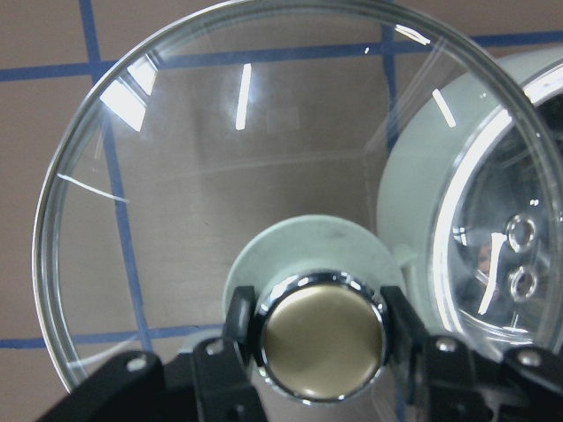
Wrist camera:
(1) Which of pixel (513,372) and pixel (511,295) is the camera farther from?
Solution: Pixel (511,295).
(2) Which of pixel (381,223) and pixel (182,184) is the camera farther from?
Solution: Pixel (182,184).
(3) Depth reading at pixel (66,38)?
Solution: 13.8 inches.
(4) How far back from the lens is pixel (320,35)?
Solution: 13.7 inches.
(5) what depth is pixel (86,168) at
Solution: 14.5 inches.
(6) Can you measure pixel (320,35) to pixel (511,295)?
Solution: 9.8 inches.
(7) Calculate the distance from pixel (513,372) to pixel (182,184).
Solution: 12.4 inches.
